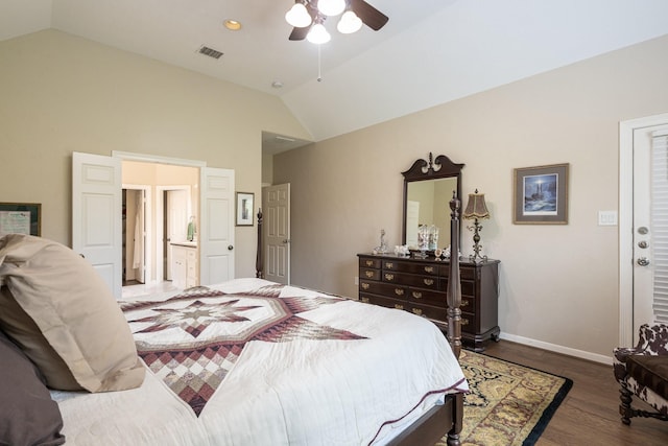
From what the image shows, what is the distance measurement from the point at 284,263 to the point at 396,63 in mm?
3661

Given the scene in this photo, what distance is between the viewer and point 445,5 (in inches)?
118

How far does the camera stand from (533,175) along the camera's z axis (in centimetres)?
330

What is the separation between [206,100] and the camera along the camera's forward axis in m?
4.44

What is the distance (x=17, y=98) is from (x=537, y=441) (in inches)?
198

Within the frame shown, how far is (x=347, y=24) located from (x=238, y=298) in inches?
79.7

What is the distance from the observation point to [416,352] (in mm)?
1483

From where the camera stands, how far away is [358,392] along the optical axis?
1197 millimetres

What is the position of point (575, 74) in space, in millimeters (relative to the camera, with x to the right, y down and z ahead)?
(2254, -1383, 3068)

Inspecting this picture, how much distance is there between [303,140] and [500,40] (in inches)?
129

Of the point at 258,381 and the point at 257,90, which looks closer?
the point at 258,381

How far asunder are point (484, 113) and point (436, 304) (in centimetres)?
217

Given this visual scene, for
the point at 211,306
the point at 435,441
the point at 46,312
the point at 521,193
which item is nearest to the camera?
the point at 46,312

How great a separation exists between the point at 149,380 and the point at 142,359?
0.19 meters

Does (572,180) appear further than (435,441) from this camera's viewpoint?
Yes

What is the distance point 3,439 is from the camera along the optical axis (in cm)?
65

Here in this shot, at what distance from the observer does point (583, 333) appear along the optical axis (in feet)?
9.89

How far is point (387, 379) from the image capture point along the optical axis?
4.31ft

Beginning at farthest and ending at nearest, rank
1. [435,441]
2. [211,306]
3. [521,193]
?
[521,193] > [211,306] > [435,441]

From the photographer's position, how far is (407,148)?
4422 mm

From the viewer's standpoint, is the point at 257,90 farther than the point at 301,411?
Yes

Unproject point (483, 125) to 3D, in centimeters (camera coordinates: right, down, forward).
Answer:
(167, -108, 367)

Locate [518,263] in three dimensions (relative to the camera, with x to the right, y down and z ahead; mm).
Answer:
(1919, 424, 3426)
